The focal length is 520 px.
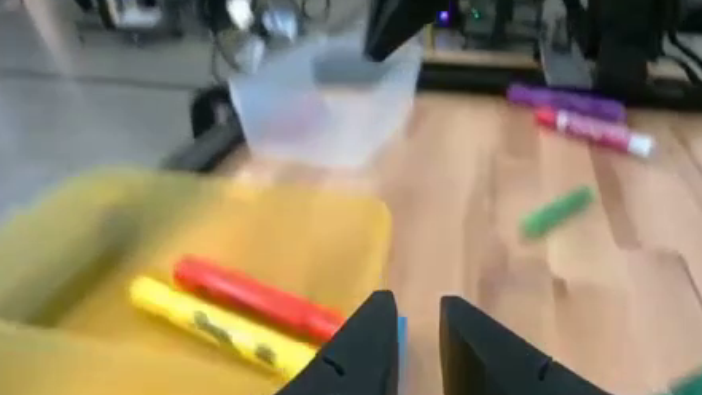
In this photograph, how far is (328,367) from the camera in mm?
71

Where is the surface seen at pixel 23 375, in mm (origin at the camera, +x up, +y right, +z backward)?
(-73, -134, -212)

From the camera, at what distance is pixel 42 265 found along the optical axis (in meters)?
0.279

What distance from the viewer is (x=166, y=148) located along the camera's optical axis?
2394 mm

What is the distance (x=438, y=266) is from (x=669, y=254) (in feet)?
0.511

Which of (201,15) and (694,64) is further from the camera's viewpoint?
(201,15)

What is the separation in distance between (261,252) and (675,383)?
0.762 ft

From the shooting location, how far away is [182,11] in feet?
12.732

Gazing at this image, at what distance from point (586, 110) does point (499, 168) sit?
158 millimetres

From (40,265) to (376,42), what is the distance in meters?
0.251

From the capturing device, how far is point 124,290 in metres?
0.309

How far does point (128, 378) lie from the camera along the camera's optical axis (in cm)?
18.9

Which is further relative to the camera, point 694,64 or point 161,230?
point 694,64

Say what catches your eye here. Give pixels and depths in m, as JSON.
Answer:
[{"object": "yellow marker", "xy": [201, 325], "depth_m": 0.270}, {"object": "yellow bin", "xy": [56, 276], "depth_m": 0.288}, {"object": "red marker", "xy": [257, 300], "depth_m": 0.280}]

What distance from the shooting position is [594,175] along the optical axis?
0.425m

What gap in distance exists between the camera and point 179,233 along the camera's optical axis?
0.319m

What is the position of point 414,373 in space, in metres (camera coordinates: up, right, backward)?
(-0.088, 0.032, -0.253)

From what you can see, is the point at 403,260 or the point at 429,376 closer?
the point at 429,376
